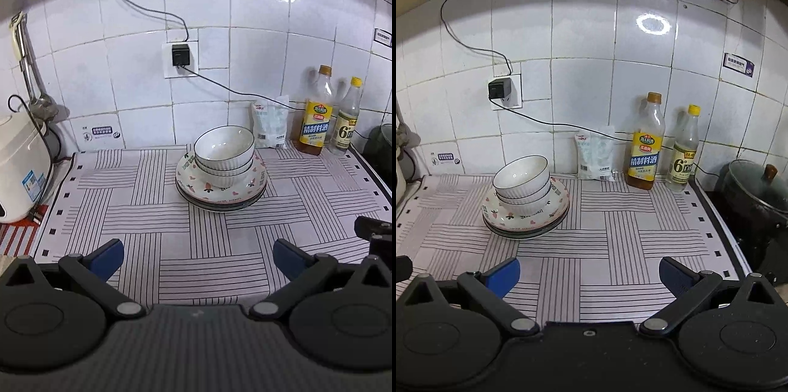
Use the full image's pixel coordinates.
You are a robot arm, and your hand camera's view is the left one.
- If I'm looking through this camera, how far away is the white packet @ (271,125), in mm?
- 590 mm
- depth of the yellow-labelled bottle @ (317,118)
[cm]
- 55.2 cm
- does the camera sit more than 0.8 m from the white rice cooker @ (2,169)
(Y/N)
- N
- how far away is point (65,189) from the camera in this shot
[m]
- 0.552 m
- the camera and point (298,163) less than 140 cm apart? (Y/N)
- Y
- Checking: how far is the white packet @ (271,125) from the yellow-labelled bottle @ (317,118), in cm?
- 13.3 cm
